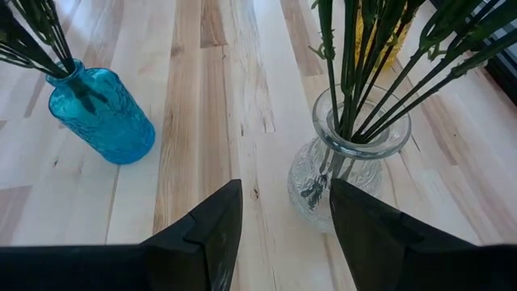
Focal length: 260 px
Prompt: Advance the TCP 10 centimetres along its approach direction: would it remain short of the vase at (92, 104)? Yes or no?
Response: yes

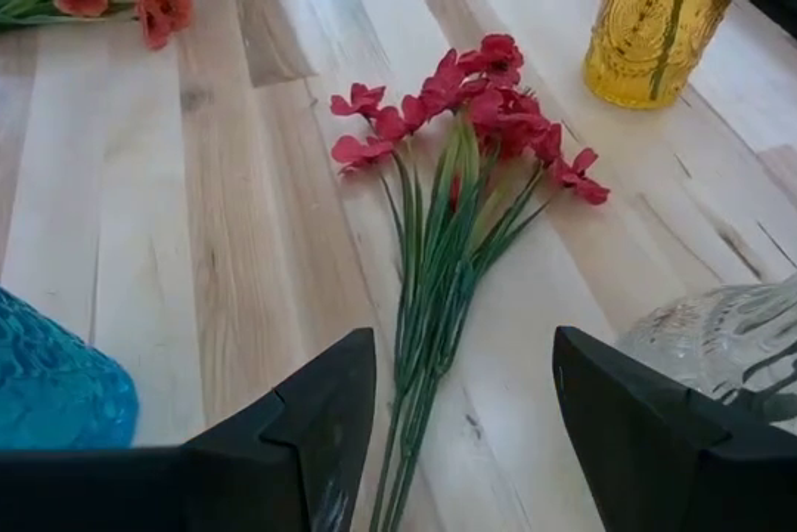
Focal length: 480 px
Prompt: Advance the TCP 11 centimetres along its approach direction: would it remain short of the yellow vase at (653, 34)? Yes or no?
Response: yes

